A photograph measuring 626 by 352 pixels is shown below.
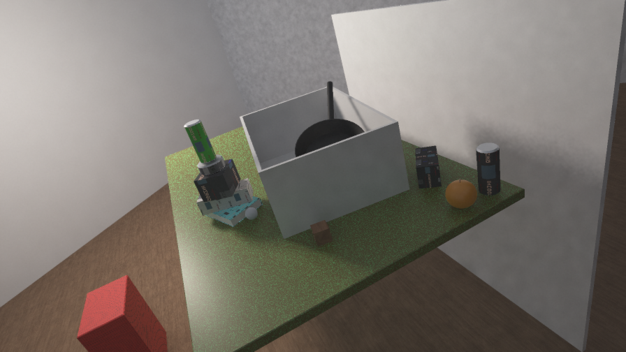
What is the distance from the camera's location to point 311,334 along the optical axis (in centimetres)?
182.2

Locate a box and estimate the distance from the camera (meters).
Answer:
[427, 167], 1.017 meters

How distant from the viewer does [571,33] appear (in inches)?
37.95

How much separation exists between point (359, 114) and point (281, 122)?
39.3 centimetres

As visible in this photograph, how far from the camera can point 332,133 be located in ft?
4.096

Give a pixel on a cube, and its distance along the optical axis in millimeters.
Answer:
(321, 232), 935 millimeters

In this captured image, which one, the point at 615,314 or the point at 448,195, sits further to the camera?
the point at 615,314

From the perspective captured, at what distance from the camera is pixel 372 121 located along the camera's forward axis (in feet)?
3.725

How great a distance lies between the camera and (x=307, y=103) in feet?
4.903

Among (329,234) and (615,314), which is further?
(615,314)

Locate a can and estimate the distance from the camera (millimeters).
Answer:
(212, 166), 1129 millimeters

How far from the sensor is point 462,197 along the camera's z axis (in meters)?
0.890

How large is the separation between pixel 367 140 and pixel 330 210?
0.225 m

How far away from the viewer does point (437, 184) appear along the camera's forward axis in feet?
3.402

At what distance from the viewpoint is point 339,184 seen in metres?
0.999

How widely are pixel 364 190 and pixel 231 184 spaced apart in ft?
1.434

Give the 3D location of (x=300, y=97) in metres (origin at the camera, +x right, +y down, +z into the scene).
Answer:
(-0.053, -0.324, 1.477)

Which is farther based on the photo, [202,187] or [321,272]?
[202,187]

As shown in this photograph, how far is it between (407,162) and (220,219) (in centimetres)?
66.0

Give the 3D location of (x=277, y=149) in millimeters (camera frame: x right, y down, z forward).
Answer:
(-152, -113, 1540)
